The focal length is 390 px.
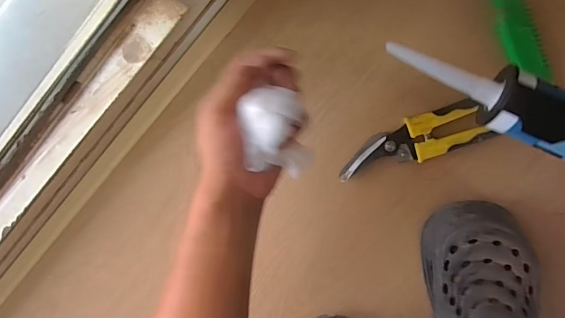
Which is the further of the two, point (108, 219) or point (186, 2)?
point (108, 219)

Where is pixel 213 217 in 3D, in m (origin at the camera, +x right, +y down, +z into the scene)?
(-0.058, 0.049, 0.334)

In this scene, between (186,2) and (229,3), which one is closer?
(186,2)

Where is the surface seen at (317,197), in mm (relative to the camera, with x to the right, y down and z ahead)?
(42, 46, 482)

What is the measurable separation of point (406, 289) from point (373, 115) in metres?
0.220

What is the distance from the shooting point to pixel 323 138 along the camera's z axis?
467 millimetres

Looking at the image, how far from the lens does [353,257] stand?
1.644 feet

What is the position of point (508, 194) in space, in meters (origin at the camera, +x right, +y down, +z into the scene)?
(0.264, 0.041, 0.467)

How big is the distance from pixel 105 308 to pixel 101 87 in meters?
0.301

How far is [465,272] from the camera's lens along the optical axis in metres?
0.432

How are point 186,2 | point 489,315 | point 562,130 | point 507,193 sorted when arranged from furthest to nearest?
point 507,193, point 489,315, point 186,2, point 562,130

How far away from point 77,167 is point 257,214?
249 millimetres

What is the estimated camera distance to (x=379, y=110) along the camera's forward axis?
0.465m

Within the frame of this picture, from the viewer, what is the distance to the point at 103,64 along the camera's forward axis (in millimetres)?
415

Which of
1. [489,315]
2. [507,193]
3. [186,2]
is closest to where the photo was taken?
[186,2]

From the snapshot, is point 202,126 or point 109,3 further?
point 109,3

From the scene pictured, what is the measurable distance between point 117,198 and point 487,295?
0.441 metres

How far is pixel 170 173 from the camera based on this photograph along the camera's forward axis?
0.527m

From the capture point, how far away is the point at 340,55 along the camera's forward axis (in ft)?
1.498

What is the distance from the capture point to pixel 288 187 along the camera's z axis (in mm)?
475

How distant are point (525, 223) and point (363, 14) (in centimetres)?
31.2

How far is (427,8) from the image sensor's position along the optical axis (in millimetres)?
437

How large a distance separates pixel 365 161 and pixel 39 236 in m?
0.425
